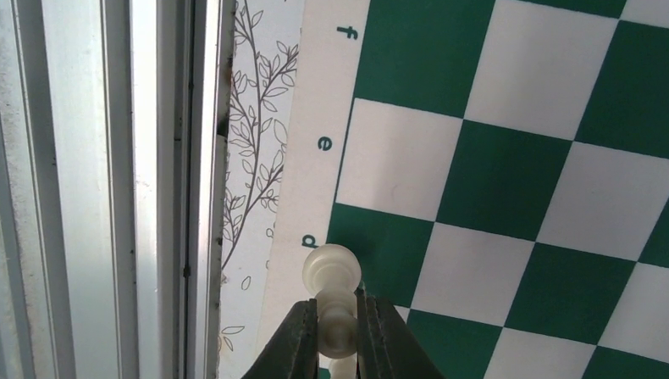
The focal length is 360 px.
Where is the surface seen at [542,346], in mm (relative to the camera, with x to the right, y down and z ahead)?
(82, 62, 142)

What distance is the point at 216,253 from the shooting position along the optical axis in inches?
5.76

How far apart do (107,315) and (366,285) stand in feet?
0.366

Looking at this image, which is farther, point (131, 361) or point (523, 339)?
point (131, 361)

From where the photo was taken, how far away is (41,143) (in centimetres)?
13.4

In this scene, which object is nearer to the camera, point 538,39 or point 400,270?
point 538,39

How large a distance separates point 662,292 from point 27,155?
0.239m

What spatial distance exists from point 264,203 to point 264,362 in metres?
0.078

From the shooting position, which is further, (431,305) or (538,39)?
(431,305)

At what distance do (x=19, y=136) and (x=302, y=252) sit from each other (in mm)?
112

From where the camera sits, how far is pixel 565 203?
0.124m

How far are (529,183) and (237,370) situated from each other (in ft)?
0.465

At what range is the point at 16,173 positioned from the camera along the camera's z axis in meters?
0.136

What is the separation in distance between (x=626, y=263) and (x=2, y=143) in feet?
0.758

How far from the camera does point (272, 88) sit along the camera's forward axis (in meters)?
0.123

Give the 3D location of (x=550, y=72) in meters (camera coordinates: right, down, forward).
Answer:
(0.068, -0.037, 0.113)

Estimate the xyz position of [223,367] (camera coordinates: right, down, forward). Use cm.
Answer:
(-4.9, 7.8, 15.9)

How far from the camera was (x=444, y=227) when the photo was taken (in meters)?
0.131

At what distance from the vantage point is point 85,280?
0.150m

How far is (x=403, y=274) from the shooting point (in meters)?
0.138

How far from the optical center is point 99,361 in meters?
0.162

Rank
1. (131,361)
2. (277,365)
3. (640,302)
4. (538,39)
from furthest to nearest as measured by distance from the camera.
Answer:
(131,361)
(640,302)
(538,39)
(277,365)

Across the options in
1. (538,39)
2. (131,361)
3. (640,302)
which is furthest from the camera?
(131,361)
